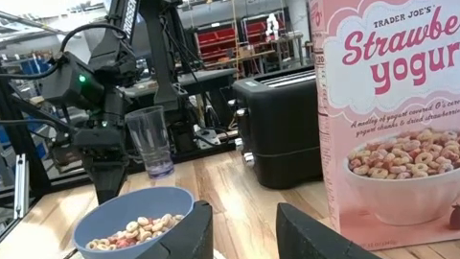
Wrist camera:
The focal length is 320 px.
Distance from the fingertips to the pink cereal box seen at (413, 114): 9.4 inches.
